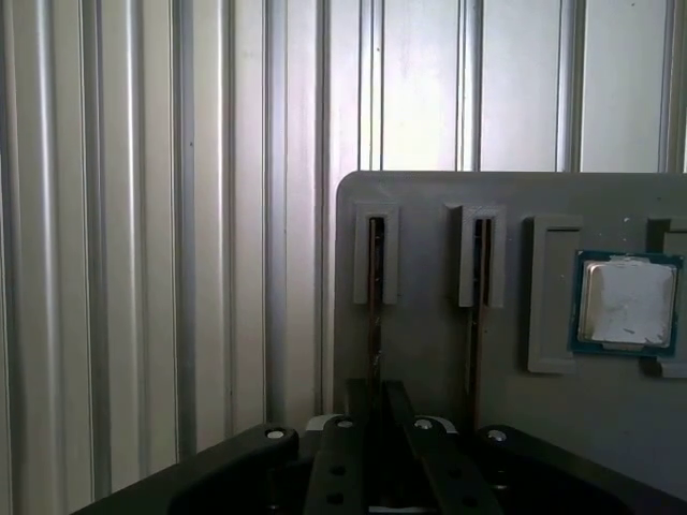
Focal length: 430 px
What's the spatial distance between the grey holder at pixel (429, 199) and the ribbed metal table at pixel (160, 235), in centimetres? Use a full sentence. The distance separating the grey holder at pixel (429, 199) and the ribbed metal table at pixel (160, 235) is roughly 11.4 centimetres.
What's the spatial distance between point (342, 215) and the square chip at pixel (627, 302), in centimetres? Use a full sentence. The distance separating point (342, 215) and the square chip at pixel (627, 302) is roughly 10.7 centimetres.
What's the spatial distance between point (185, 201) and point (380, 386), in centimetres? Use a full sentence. The distance separating point (185, 201) and point (380, 386) is roughly 11.1 centimetres.
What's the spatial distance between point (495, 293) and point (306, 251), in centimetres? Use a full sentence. The distance separating point (495, 293) and point (306, 251) is roughly 7.6 centimetres.
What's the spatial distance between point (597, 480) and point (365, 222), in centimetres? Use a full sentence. The distance separating point (597, 480) and point (365, 222) is roughly 9.6 centimetres.
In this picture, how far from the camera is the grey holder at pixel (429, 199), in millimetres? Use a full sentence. Measured from the camera, the grey holder at pixel (429, 199) is 162 millimetres away.
